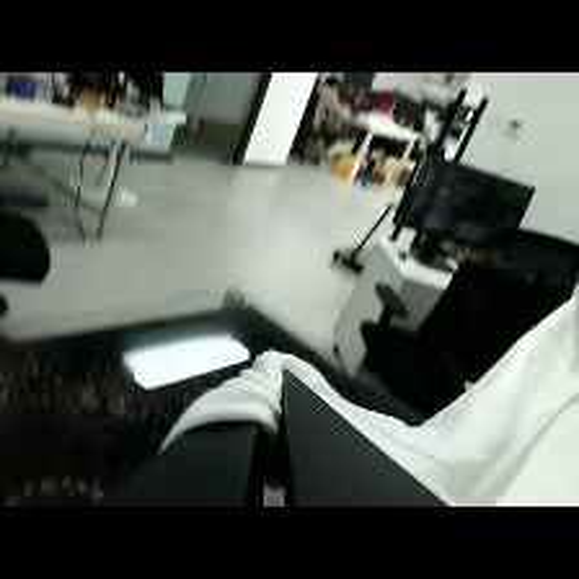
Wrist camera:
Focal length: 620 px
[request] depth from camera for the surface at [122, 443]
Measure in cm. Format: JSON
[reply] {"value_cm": 98.3}
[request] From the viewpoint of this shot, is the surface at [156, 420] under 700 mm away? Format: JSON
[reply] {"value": false}
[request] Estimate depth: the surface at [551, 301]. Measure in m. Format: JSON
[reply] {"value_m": 1.751}
